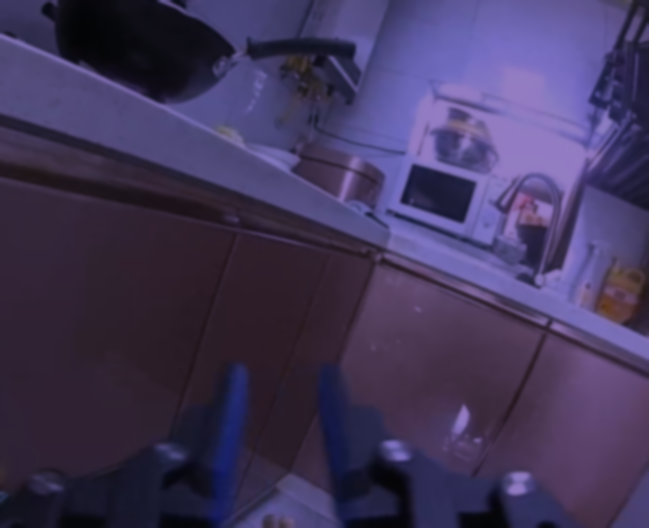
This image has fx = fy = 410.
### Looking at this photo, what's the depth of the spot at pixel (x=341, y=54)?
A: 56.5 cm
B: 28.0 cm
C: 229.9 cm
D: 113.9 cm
A

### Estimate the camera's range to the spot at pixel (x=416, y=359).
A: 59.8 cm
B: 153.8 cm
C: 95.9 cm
C

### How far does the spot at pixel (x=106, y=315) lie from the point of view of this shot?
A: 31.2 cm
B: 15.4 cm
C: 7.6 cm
A

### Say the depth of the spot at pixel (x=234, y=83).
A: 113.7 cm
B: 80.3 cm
A

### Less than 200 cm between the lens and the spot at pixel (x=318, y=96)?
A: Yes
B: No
A

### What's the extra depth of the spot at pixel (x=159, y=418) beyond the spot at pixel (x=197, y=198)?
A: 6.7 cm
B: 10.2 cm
A

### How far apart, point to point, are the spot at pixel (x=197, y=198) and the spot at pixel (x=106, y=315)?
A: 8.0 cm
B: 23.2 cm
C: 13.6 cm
C

